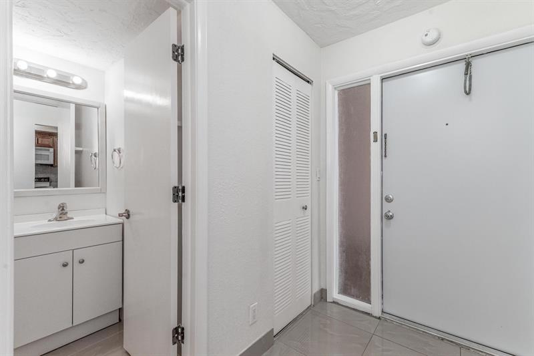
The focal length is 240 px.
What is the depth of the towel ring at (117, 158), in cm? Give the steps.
Edges: (116, 147), (118, 169)
Physical size ≈ 17.4 cm
Size in pixels = √((118 - 116)² + (169 - 147)²) = 22 px
Distance from the camera = focal length · physical size / size in pixels = 240 · 17.4 / 22 = 189.8 cm
